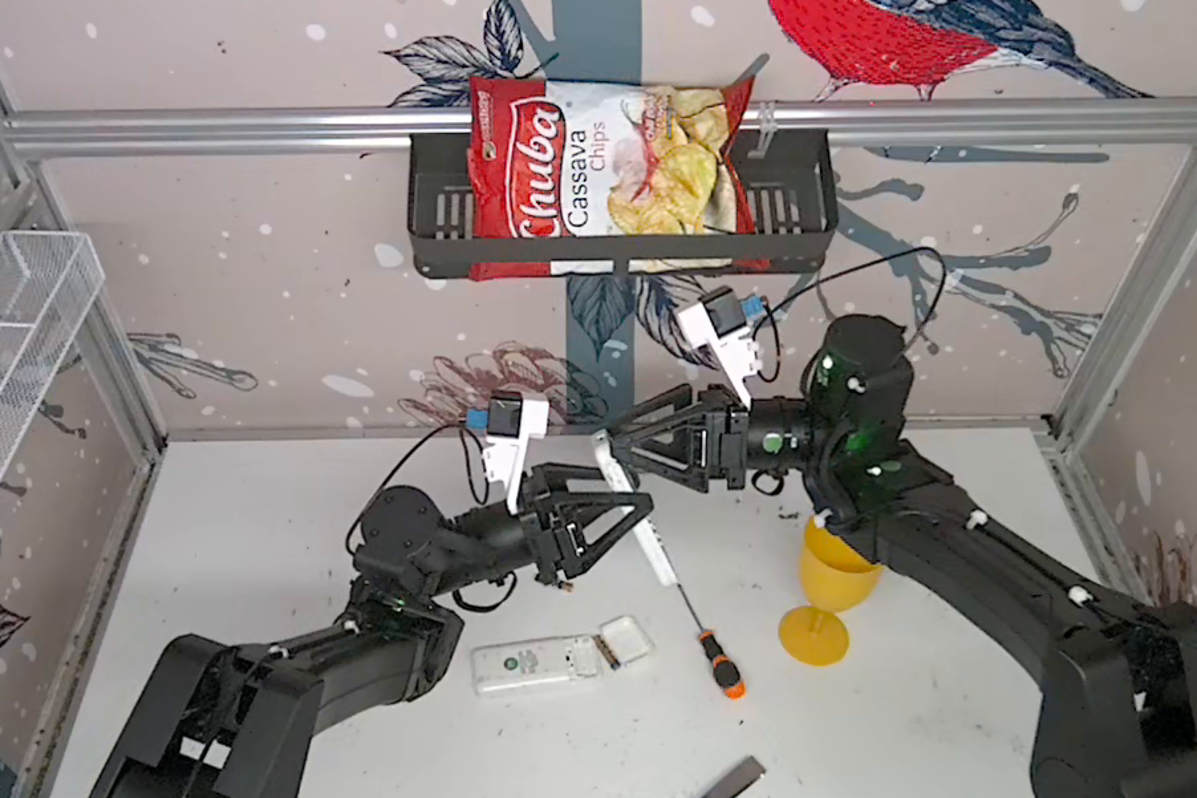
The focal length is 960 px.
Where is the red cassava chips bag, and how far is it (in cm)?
(568, 179), 88.8 cm
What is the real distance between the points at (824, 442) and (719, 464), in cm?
7.9
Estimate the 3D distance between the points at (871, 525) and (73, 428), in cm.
90.5
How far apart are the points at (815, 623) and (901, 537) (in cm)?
36.3
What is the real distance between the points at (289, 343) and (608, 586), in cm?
49.2
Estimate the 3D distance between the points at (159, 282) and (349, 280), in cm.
21.5
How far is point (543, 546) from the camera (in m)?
0.738
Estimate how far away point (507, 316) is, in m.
1.159
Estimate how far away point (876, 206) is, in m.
1.046
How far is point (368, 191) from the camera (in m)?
1.020
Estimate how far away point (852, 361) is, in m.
0.683
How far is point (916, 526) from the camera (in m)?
0.663
